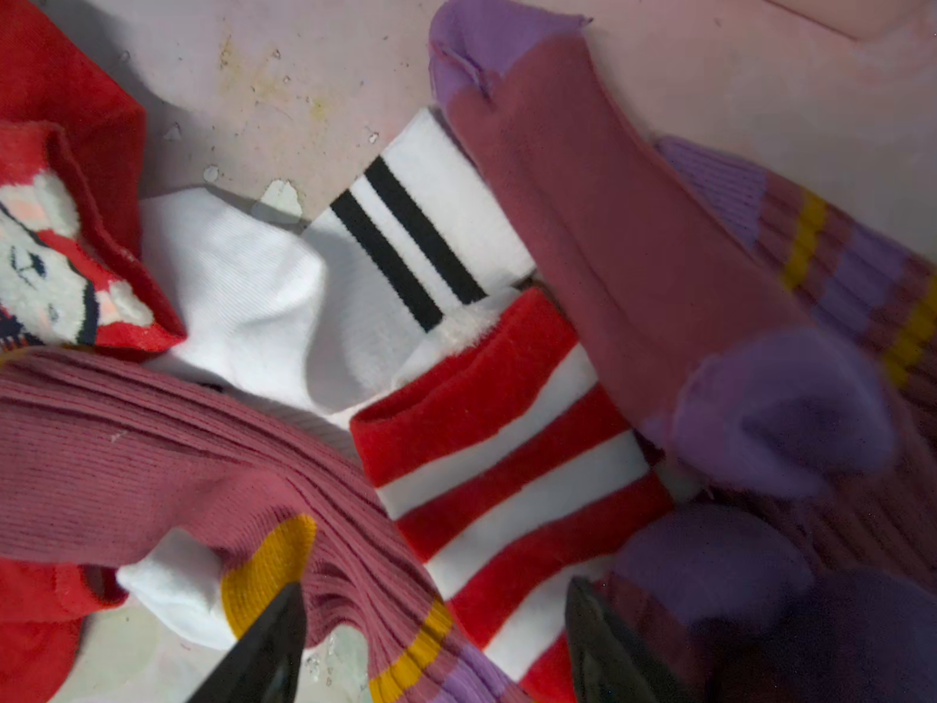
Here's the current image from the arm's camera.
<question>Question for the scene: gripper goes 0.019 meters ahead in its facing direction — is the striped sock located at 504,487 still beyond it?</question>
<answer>yes</answer>
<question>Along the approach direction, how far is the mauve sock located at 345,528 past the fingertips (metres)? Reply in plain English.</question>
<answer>Close to 0.046 meters.</answer>
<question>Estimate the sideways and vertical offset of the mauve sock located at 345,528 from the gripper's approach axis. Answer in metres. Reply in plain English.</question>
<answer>The in-plane displacement from the gripper axis to the mauve sock located at 345,528 amounts to 0.030 meters left and 0.029 meters down.</answer>
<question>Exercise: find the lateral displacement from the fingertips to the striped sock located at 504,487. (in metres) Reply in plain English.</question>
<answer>0.024 meters right to line up with the striped sock located at 504,487.</answer>
